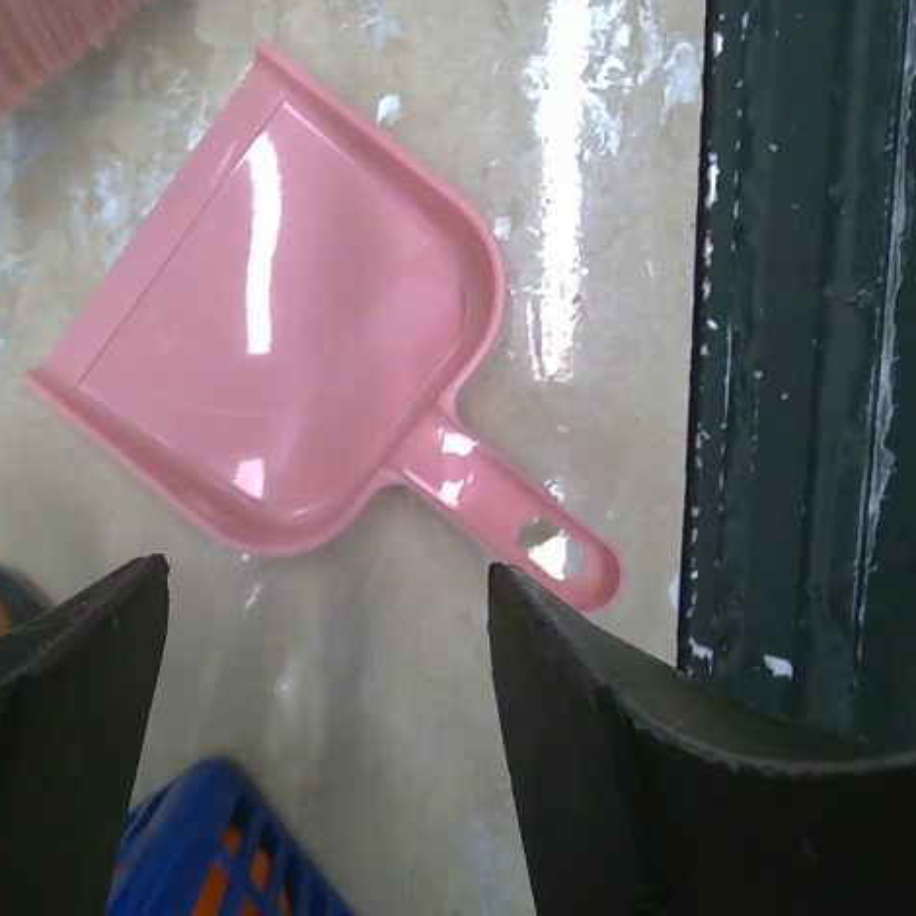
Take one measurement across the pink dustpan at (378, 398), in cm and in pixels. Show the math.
Real size ≈ 20.6 cm
Endpoints: (149, 218), (618, 586)
Size in the image = √((618 - 149)² + (586 - 218)²) = 596 px
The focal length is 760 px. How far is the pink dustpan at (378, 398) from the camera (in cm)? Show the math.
Depth = focal length × real size / size in the image = 760 × 20.6 / 596 = 26.3 cm
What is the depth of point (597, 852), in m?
0.080
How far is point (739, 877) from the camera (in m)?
0.055
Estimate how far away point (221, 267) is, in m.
0.272
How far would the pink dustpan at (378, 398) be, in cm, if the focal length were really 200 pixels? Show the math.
Depth = focal length × real size / size in the image = 200 × 20.6 / 596 = 6.9 cm
